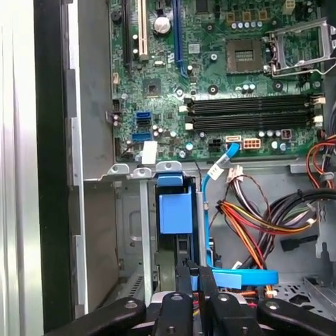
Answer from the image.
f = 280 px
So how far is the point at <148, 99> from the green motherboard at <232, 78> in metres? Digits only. 0.103
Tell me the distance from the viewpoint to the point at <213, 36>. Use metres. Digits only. 0.329
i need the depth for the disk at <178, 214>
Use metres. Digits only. 0.184
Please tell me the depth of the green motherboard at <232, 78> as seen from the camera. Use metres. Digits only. 0.325
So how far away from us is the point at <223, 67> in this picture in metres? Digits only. 0.327
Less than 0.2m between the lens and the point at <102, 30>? No.
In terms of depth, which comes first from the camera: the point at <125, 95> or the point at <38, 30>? point at <38, 30>
